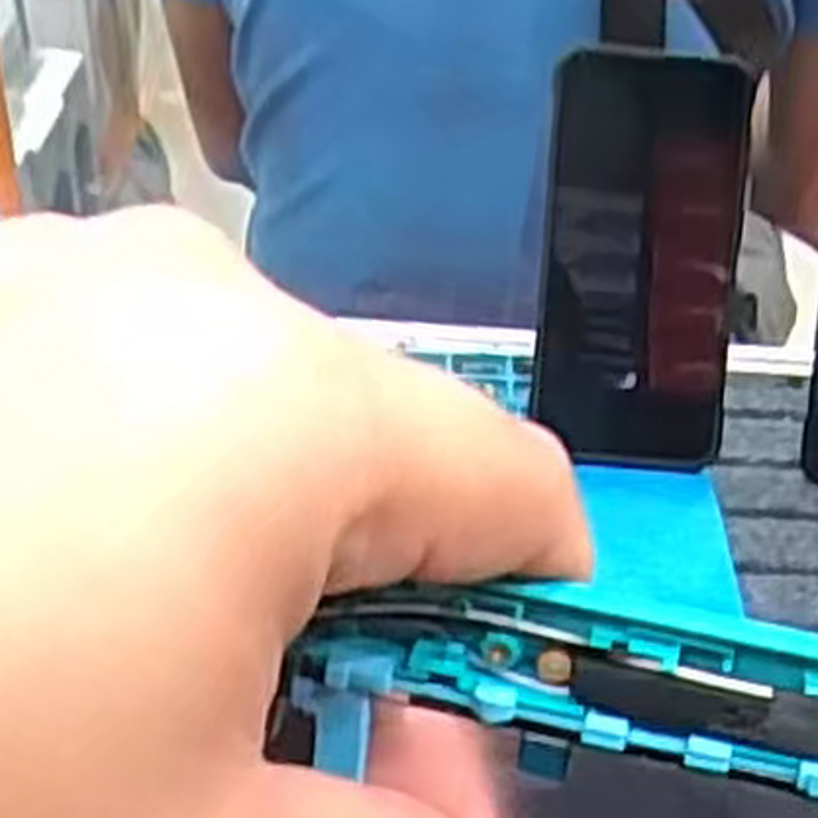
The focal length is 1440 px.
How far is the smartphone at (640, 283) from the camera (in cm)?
58.9
